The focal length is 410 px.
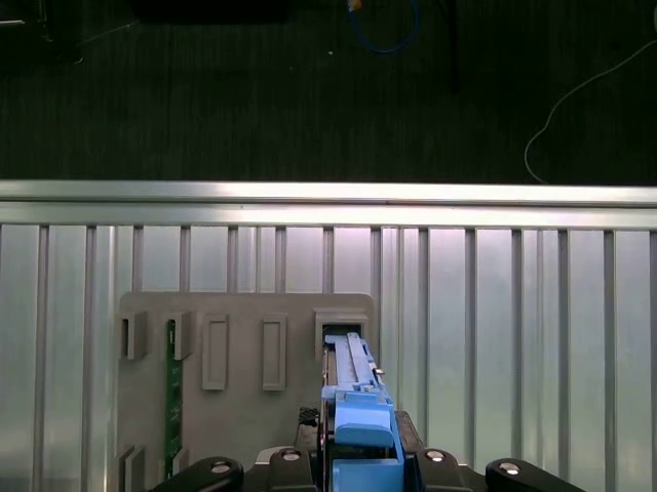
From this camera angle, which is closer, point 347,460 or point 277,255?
point 347,460

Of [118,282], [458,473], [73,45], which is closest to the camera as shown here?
[458,473]

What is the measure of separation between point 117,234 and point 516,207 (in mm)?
335

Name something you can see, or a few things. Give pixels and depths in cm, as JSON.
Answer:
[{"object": "green memory stick", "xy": [172, 394], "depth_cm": 31.0}]

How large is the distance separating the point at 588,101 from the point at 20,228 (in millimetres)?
1339

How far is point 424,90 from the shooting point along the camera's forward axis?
3.676 feet

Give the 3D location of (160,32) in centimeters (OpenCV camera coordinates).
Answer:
(-46.2, -60.3, 110.7)

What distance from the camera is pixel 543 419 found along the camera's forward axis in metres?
0.337

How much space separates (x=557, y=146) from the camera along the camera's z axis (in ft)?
3.696

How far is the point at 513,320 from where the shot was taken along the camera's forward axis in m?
0.339

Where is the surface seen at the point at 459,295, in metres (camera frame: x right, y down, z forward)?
(0.109, 0.037, 0.339)

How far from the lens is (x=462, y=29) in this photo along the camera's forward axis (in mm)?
1132

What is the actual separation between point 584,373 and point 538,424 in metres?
0.058

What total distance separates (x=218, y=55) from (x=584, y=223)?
1060mm

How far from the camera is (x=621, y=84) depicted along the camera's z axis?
114.2cm

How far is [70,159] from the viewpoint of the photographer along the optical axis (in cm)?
110.5

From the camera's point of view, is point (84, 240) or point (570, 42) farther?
point (570, 42)

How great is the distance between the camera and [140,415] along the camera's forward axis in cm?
32.5
